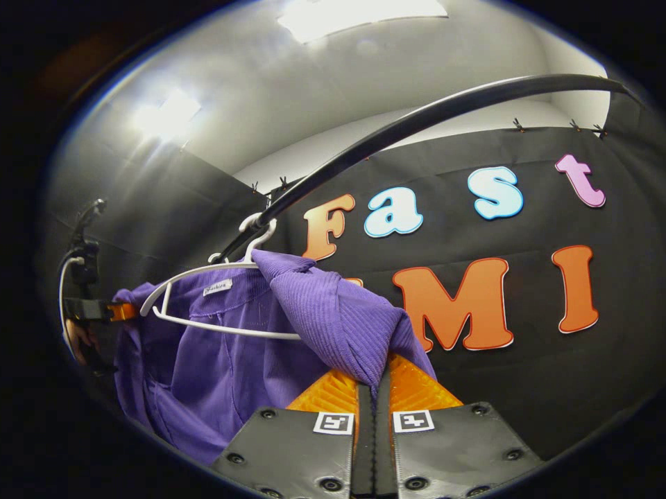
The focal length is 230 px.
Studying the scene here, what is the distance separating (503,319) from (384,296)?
0.426m

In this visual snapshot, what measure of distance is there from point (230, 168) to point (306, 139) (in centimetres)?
111.3

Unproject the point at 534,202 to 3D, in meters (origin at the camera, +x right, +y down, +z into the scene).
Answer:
(0.714, -0.205, 0.542)

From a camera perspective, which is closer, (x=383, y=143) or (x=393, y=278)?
(x=383, y=143)

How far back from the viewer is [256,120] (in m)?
1.755

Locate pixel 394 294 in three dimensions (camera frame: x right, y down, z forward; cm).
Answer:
(21.4, 18.0, 75.0)

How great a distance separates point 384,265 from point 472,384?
58.7cm

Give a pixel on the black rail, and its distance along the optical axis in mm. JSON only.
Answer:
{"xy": [409, 125], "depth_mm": 145}

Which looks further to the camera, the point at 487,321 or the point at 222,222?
the point at 222,222

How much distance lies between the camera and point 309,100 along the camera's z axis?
61.71 inches

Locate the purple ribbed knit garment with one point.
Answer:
(333,326)

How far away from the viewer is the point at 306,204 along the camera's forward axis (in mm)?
1255

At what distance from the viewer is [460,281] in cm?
63.0

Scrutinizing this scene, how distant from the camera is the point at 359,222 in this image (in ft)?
3.202

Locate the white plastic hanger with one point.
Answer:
(201, 315)

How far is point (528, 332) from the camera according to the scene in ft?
1.427

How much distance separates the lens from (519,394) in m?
0.360

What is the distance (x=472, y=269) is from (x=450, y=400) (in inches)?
26.88

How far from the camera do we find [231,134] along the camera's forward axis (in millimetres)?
1894

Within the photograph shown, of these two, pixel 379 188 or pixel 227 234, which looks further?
pixel 227 234
